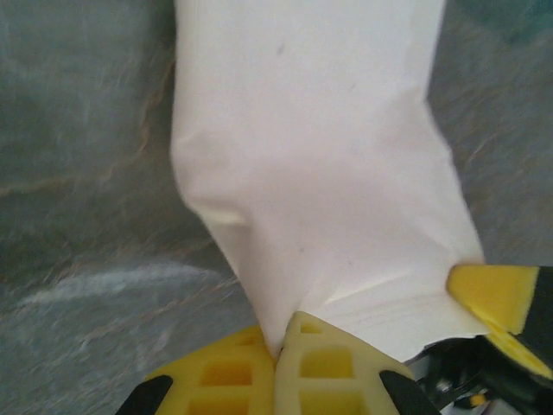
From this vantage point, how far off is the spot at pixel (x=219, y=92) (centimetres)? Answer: 14.0
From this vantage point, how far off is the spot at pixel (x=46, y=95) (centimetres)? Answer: 10.9
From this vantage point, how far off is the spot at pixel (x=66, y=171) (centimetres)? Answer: 11.7
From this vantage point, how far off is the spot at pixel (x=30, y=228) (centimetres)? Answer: 11.4
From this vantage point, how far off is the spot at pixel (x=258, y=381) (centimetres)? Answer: 6.2
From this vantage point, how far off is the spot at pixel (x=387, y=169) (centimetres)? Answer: 20.0
